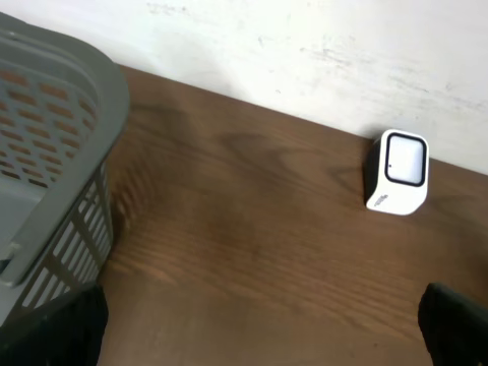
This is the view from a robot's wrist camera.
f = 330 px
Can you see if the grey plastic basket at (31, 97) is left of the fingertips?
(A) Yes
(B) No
(A)

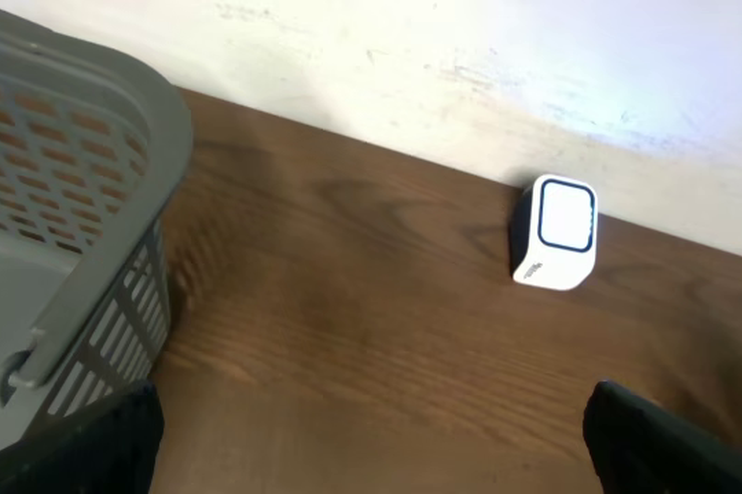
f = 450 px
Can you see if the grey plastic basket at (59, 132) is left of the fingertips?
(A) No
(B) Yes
(B)

